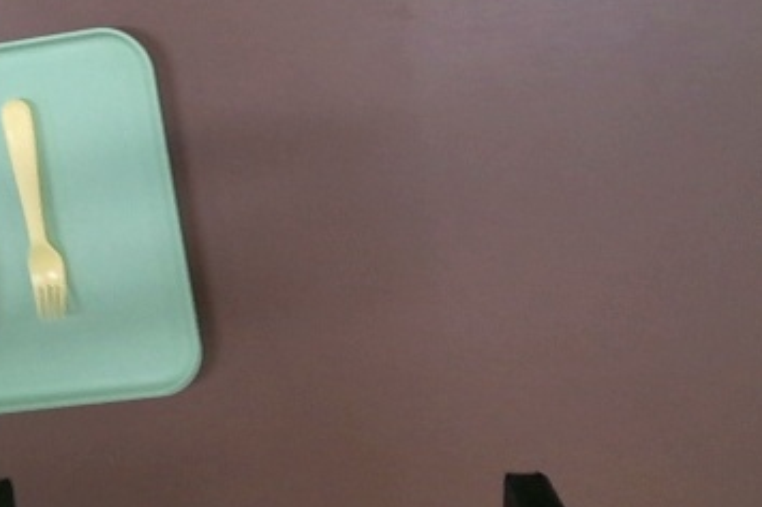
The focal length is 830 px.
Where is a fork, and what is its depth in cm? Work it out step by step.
Location: (18, 123)
Edges: (16, 98), (56, 317)
Apparent span = sqrt((56 - 16)^2 + (317 - 98)^2) = 223 px
True span ≈ 16.0 cm
Depth = focal length * true span / apparent span = 830 * 16.0 / 223 = 59.6 cm
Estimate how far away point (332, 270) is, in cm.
58.4
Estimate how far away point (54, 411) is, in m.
0.617
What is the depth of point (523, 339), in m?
0.581
